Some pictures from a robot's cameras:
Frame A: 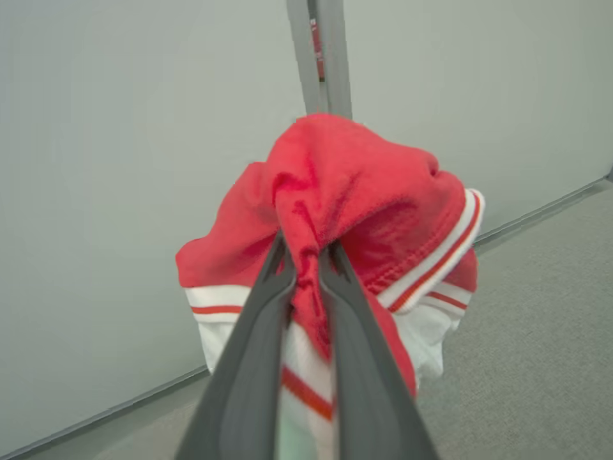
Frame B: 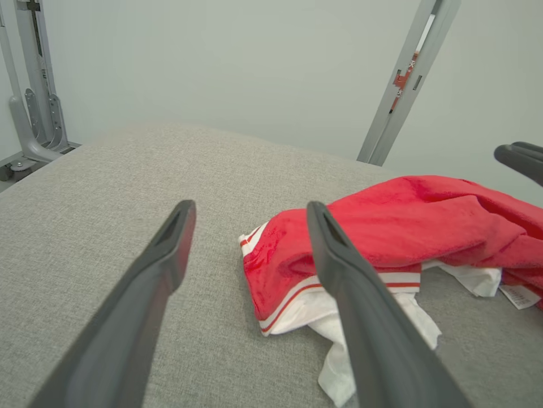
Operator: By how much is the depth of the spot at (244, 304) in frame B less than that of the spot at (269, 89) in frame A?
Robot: 23.8 cm
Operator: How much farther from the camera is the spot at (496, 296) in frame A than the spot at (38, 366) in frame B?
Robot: 27.9 cm
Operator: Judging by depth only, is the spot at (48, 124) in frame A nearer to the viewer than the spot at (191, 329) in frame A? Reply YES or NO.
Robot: YES
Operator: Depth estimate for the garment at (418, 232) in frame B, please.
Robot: Roughly 24.9 cm
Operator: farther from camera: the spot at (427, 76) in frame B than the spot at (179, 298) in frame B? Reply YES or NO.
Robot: YES
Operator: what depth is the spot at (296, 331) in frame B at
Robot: Roughly 21.0 cm
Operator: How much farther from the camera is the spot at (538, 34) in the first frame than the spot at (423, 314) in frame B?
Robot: 35.8 cm
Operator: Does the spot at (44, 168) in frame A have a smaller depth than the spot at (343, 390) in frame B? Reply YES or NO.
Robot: NO
